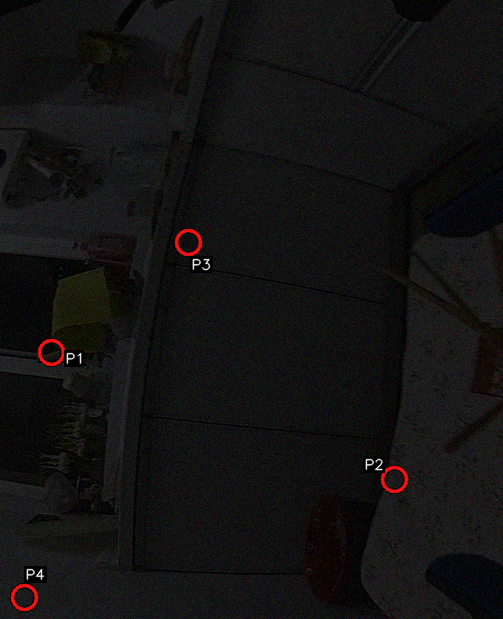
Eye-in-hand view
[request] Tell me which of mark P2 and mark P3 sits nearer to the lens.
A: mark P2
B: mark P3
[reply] A
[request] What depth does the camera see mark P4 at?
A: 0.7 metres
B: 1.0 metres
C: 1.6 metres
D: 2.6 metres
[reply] A
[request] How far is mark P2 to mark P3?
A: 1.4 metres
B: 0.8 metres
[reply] B
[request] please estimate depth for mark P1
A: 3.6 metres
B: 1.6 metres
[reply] B
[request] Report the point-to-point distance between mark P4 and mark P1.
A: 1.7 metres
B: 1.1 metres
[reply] B
